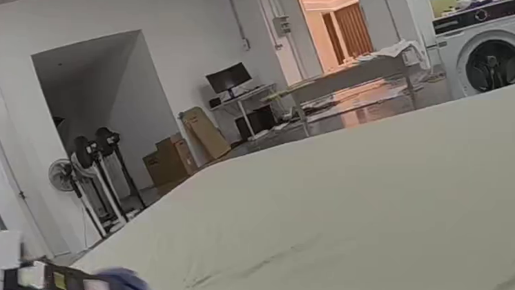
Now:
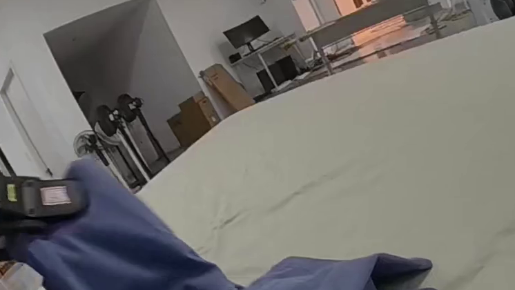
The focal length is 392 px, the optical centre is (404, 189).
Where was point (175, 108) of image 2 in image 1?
[152, 147]
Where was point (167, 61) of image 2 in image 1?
[148, 98]
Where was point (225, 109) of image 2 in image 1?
[202, 154]
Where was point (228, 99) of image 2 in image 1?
[205, 143]
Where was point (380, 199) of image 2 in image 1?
[341, 277]
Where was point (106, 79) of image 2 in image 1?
[87, 109]
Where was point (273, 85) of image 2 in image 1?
[250, 133]
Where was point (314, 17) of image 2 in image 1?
[296, 70]
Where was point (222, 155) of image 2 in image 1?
[197, 210]
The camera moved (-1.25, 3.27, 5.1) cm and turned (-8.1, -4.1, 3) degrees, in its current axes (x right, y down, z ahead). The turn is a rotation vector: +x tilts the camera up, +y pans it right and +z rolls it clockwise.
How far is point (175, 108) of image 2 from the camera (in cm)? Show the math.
In image 1: (152, 147)
Lens distortion: too large to triangulate
Depth ≈ 557.0 cm
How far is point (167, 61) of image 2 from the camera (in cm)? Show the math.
In image 1: (148, 98)
Lens distortion: too large to triangulate
Depth ≈ 514.0 cm
